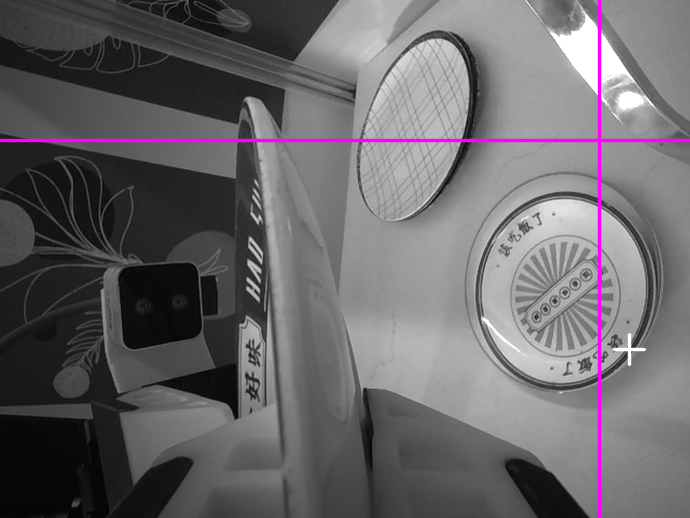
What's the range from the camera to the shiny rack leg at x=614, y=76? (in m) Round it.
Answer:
0.21
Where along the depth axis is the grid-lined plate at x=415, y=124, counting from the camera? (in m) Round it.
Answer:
0.60
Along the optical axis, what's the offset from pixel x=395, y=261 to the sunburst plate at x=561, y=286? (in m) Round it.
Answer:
-0.26
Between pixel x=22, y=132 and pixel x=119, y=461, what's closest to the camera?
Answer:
pixel x=119, y=461
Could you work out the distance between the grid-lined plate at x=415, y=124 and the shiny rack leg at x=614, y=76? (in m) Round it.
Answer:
0.40
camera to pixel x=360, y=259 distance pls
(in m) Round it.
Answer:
0.76
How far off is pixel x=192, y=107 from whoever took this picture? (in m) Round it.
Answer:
0.78
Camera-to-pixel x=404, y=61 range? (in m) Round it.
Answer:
0.64
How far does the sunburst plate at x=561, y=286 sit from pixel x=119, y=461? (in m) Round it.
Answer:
0.39
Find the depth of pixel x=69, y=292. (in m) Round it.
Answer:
0.68
